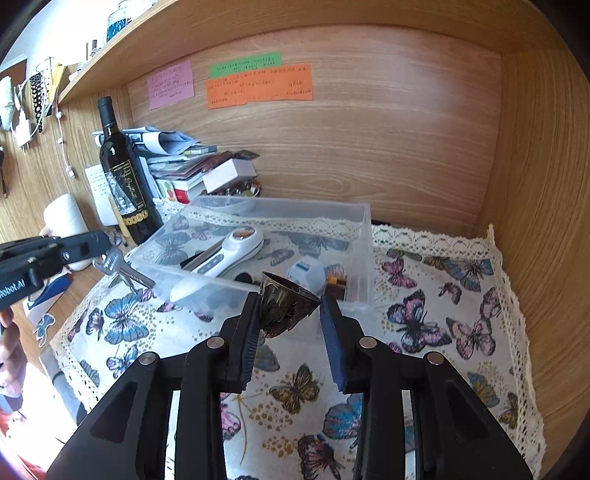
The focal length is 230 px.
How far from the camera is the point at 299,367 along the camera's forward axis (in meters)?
0.19

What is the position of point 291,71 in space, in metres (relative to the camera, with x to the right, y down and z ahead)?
(0.003, -0.279, 0.289)

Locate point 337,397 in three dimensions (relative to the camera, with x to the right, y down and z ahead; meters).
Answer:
(0.042, 0.133, 0.165)

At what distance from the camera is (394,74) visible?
0.24 m

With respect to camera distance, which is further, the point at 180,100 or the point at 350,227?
the point at 180,100

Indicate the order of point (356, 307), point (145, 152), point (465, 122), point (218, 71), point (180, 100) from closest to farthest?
1. point (356, 307)
2. point (465, 122)
3. point (218, 71)
4. point (145, 152)
5. point (180, 100)

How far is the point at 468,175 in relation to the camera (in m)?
0.28

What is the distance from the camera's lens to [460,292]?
0.761 ft

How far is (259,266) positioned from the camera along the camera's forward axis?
1.006 feet

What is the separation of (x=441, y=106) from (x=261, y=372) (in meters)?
0.42

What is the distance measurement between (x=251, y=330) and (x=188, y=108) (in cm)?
47.8

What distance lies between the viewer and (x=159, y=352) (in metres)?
0.20

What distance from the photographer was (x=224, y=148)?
0.42 metres

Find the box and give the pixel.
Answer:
(364,236)

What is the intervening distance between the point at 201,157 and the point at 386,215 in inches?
13.75

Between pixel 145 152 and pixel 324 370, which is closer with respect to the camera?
pixel 324 370

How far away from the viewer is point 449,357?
0.17m

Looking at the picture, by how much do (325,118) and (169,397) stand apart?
386 millimetres
